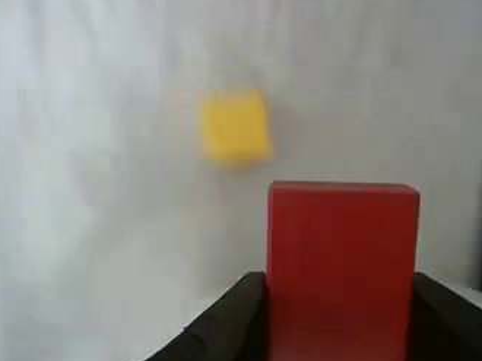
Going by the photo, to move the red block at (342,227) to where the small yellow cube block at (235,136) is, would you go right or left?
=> Left.
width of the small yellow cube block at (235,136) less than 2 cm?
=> No.
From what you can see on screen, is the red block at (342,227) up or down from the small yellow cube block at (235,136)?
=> Down.
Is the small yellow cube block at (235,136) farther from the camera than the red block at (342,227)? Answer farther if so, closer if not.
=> Farther.
